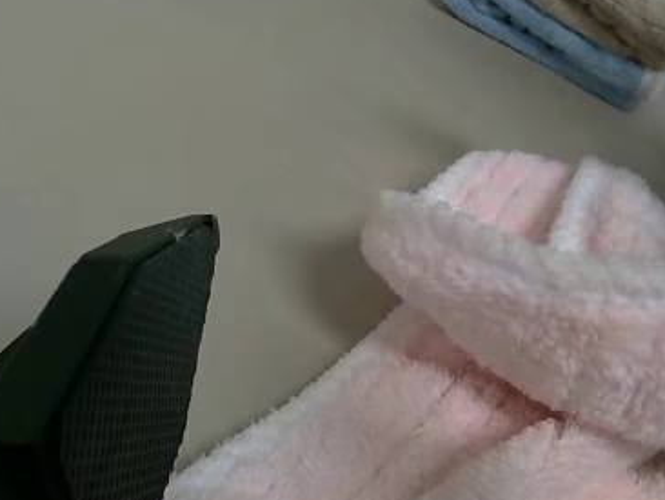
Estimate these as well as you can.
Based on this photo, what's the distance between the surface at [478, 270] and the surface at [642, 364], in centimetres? Straight line: 4 centimetres.
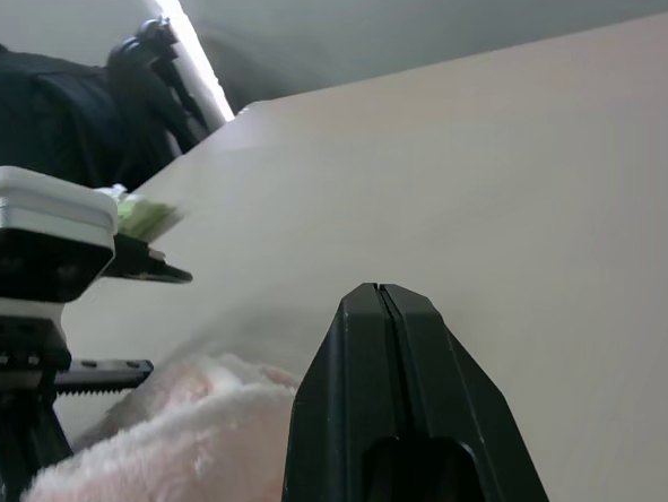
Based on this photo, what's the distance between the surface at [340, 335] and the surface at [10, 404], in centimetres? Straight line: 16 centimetres.
